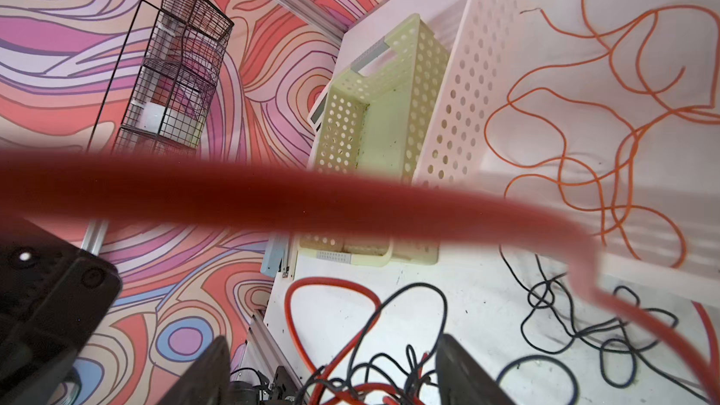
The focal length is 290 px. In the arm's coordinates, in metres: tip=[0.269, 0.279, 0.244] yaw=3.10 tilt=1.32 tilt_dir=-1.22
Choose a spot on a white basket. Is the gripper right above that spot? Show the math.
White basket: pixel (518, 40)
Going straight down, the gripper lands at: (599, 381)
Gap right in the picture ~ 0.070 m (measured in the arm's xy plane; from this camera angle, the point appears left of the landing spot)
Gap up in the picture ~ 0.290 m
Picture right, in the arm's axes = (cos(yaw), sin(yaw)) = (cos(3.10), sin(3.10)) = (-0.999, 0.042)
Picture up, in the arm's axes = (-sin(yaw), cos(yaw)) = (-0.042, -0.999)
Move = gap right * picture right + gap up * picture up = 0.070 * (-0.999, 0.042) + 0.290 * (-0.042, -0.999) = (-0.082, -0.287) m
New position = tip + move = (0.269, 0.279) + (-0.082, -0.287) = (0.187, -0.008) m
Length of the move = sqrt((-0.082)**2 + (-0.287)**2) = 0.298 m
Lined up (within 0.02 m)? 0.298 >= 0.02, so no
